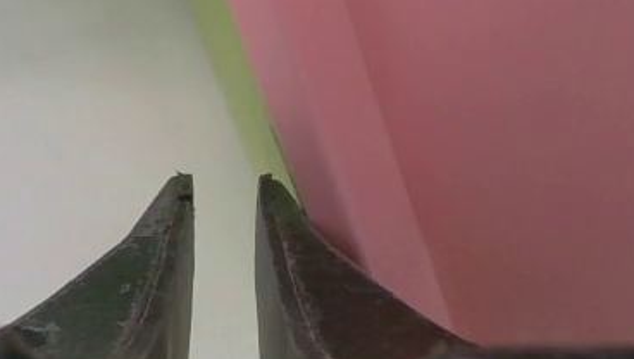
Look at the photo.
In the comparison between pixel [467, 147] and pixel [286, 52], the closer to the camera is pixel [286, 52].
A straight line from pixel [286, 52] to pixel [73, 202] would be 68 millimetres long.
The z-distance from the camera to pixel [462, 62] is 211 millimetres.
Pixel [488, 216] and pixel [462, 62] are 46 millimetres apart.
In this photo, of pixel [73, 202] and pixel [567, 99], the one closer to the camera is pixel [73, 202].
